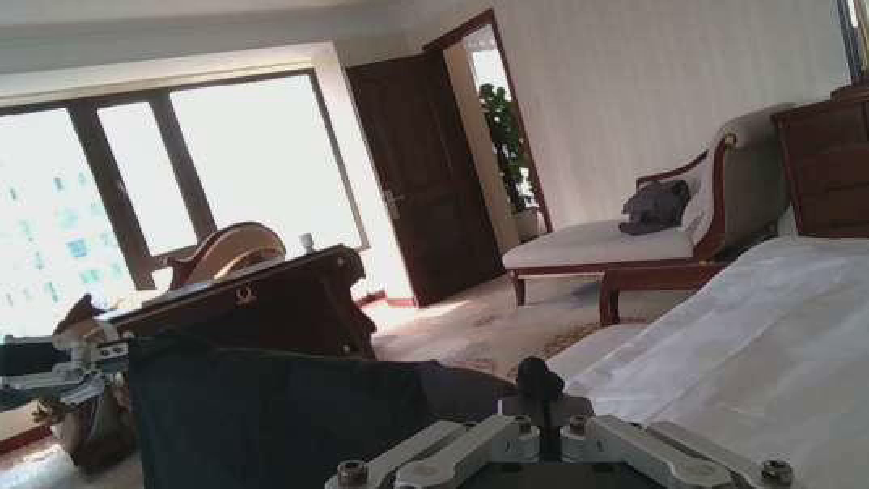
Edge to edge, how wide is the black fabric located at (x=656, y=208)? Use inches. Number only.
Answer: 14.4
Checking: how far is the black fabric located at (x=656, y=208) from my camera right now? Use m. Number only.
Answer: 3.479
